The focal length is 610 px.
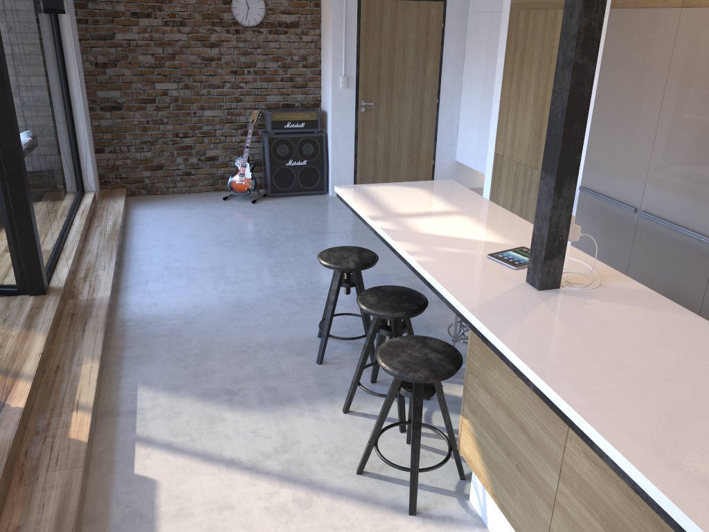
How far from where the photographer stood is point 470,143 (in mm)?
6985

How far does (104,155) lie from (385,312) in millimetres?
4949

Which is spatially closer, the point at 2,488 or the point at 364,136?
the point at 2,488

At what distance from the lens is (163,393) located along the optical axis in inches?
131

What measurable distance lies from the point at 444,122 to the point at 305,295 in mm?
3546

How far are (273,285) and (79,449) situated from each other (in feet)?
7.17

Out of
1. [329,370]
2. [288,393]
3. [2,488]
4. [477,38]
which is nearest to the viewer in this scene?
[2,488]

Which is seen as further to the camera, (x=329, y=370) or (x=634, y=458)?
(x=329, y=370)

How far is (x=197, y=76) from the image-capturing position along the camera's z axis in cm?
663

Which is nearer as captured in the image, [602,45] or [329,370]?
[329,370]

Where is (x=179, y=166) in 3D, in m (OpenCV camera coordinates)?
(-1.97, -1.23, 6.93)

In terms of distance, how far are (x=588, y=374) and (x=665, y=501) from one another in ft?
1.72

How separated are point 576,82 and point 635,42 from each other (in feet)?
6.43

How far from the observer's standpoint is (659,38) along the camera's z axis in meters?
3.53

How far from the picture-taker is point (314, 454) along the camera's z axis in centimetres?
289

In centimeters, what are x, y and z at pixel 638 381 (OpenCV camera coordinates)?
(85, 32, 184)

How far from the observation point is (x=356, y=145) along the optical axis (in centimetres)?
696

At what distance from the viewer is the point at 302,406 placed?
3246 mm

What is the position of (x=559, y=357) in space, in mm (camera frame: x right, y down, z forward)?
(656, 261, 1967)

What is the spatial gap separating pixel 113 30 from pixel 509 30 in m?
3.94

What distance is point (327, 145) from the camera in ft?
23.0

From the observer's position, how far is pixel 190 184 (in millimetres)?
7039

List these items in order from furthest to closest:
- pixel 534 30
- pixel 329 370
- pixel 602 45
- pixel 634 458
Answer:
pixel 534 30 → pixel 602 45 → pixel 329 370 → pixel 634 458
